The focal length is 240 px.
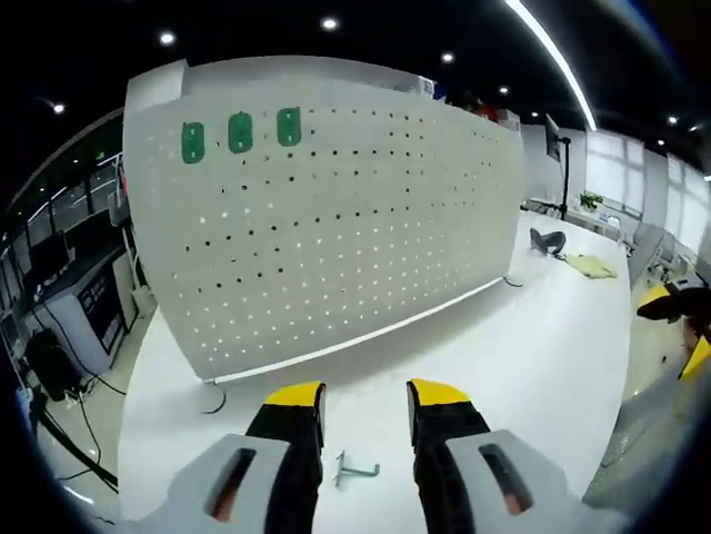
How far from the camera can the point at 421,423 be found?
0.065 meters

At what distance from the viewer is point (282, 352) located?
1.013 ft

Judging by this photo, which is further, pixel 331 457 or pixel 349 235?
pixel 349 235

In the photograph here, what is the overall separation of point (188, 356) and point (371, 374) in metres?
0.260

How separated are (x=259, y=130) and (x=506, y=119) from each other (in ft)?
16.940

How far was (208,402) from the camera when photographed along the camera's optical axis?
0.783 feet

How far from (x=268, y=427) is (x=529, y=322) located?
1.575 ft

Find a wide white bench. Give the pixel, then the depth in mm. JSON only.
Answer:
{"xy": [533, 334], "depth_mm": 341}

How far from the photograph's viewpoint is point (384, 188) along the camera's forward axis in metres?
0.286

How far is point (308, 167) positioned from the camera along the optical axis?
233 millimetres

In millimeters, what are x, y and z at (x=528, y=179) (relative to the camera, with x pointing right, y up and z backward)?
(3726, 2081, -3971)

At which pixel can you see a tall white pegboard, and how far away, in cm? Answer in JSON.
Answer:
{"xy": [334, 221], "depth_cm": 27.3}

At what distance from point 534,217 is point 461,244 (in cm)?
143.2

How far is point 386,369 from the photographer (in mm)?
313

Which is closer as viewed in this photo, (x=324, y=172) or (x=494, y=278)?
(x=324, y=172)

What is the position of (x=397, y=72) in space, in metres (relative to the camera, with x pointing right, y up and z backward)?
(0.502, 2.820, -2.392)

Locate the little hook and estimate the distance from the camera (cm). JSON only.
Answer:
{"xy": [354, 472], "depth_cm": 17.5}

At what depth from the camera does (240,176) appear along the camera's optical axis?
202 mm

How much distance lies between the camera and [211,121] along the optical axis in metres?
0.163

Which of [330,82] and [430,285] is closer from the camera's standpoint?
[330,82]
